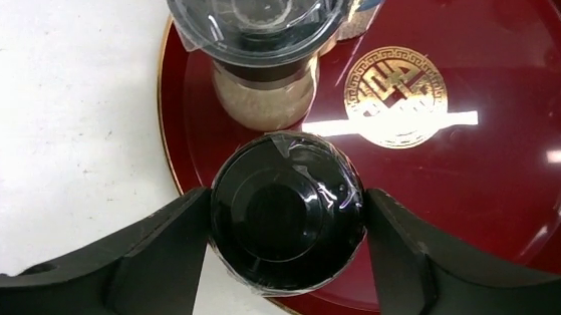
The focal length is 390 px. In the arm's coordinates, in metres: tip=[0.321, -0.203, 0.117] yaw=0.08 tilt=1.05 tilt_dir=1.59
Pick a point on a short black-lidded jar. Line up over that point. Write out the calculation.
Short black-lidded jar: pixel (287, 224)
Spot straight below the gripper: (287, 197)
Gap right in the image ≈ -0.002 m
Gap up in the image ≈ -0.010 m
Image right, in the arm's axes = (cos(yaw), sin(yaw)) = (cos(0.08), sin(0.08)) = (0.997, 0.080)
Image up, in the arm's axes = (-sin(yaw), cos(yaw)) = (-0.080, 0.997)
Move = gap right × image right + gap up × image up = -0.002 × (0.997, 0.080) + (-0.010) × (-0.080, 0.997) = (-0.001, -0.010) m
Goal = tip + move = (0.321, -0.203) + (-0.001, -0.010) = (0.320, -0.213) m
Distance to move = √((-0.001)² + (-0.010)²) = 0.010 m
Lined up to begin with (within 0.02 m)? 0.010 < 0.02, so yes
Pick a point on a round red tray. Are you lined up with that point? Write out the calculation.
Round red tray: pixel (508, 108)
Spot straight below the gripper: (287, 197)
Gap right in the image ≈ 0.161 m
Gap up in the image ≈ 0.066 m
Image right, in the arm's axes = (cos(yaw), sin(yaw)) = (cos(0.08), sin(0.08)) = (0.997, 0.080)
Image up, in the arm's axes = (-sin(yaw), cos(yaw)) = (-0.080, 0.997)
Move = gap right × image right + gap up × image up = 0.161 × (0.997, 0.080) + 0.066 × (-0.080, 0.997) = (0.155, 0.079) m
Goal = tip + move = (0.321, -0.203) + (0.155, 0.079) = (0.476, -0.124) m
Distance to move = √(0.155² + 0.079²) = 0.174 m
Lined up (within 0.02 m)? 0.174 ≥ 0.02, so no
